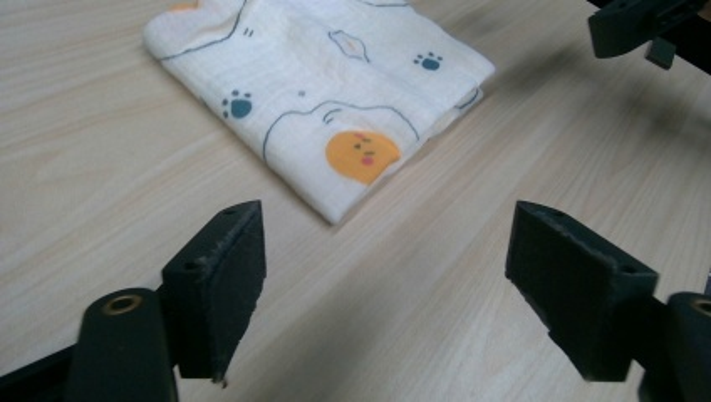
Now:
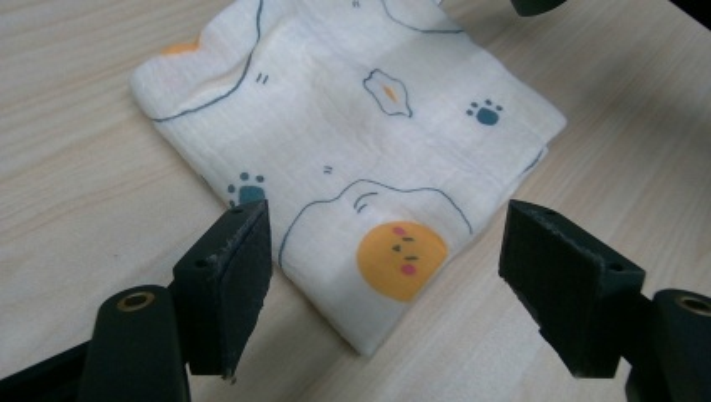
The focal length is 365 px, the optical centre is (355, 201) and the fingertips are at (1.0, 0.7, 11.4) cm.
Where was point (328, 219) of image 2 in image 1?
[303, 125]
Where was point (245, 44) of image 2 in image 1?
[235, 4]
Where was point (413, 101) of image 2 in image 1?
[370, 53]
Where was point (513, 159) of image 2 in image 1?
[452, 92]
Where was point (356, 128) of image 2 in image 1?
[323, 66]
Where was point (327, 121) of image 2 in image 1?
[301, 62]
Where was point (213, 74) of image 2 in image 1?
[210, 24]
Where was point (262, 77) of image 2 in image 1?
[248, 31]
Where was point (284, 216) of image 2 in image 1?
[266, 119]
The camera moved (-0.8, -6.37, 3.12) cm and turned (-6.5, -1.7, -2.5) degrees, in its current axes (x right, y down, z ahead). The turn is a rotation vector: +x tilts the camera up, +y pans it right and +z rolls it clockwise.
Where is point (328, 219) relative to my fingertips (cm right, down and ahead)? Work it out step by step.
In image 1: (303, 125)
Lens distortion: small
With the camera's turn undone = (303, 125) rotated by (6.5, 1.7, 2.5) degrees = (317, 79)
Shift in y = 79 - 219 = -140 px
Pixels from centre = 79 - 201 = -122 px
Depth = (focal length * move down - pixels from centre * move ahead) / shift = (365 * (-6.37) - (-122) * 3.12) / (-140) = (-2325.05 - (-380.64)) / (-140) = -1944.41 / (-140) = 13.9 cm
Right of the camera = (x - centre x) * depth / focal length = (328 - 355) * 13.9 / 365 = -1.0 cm
Down from the camera = (y - centre y) * depth / focal length = (219 - 201) * 13.9 / 365 = 0.7 cm
Offset = (right, down, depth) - fingertips = (-1.0, 0.7, 13.9) - (1.0, 0.7, 11.4) = (-2.0, 0.0, 2.5) cm
Is that point where the fingertips would close? no
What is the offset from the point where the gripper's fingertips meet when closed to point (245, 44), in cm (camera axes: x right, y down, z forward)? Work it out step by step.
In image 1: (235, 4)
Lens distortion: small
With the camera's turn undone = (235, 4) rotated by (6.5, 1.7, 2.5) degrees = (249, -56)
Shift in y = -56 - 44 = -100 px
Pixels from centre = -56 - 201 = -257 px
Depth = (focal length * move down - pixels from centre * move ahead) / shift = (365 * (-6.37) - (-257) * 3.12) / (-100) = (-2325.05 - (-801.84)) / (-100) = -1523.21 / (-100) = 15.2 cm
Right of the camera = (x - centre x) * depth / focal length = (245 - 355) * 15.2 / 365 = -4.6 cm
Down from the camera = (y - centre y) * depth / focal length = (44 - 201) * 15.2 / 365 = -6.5 cm
Offset = (right, down, depth) - fingertips = (-4.6, -6.5, 15.2) - (1.0, 0.7, 11.4) = (-5.6, -7.2, 3.8) cm
Is that point where the fingertips would close? no
